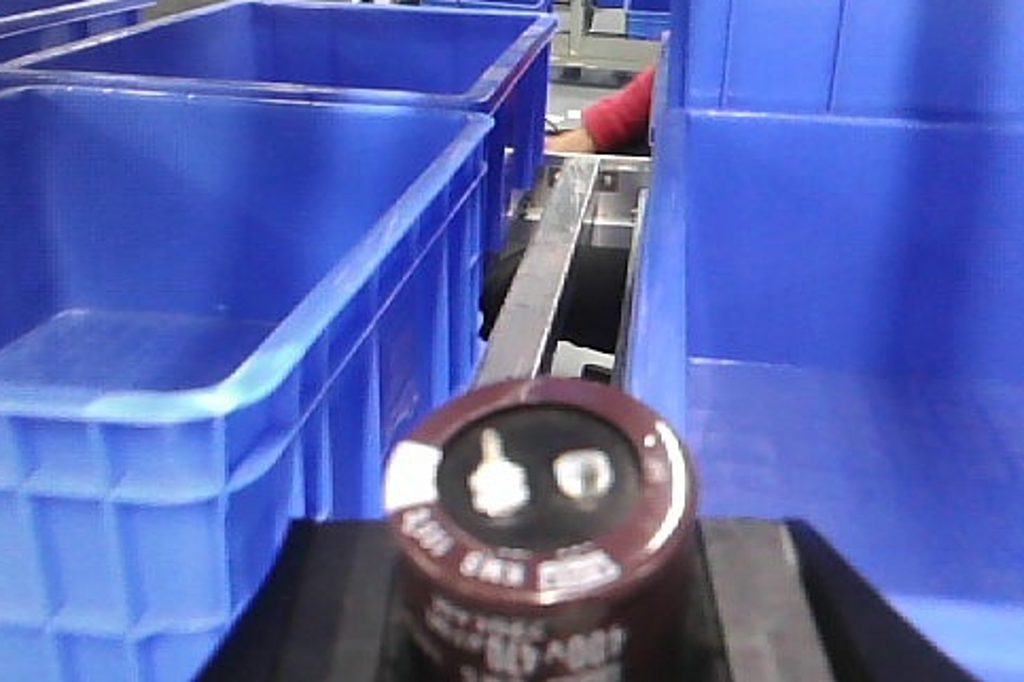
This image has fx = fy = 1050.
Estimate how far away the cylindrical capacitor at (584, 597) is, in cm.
9.7
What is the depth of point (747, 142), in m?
0.62
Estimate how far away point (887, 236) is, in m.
0.63
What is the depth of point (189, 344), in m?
0.67
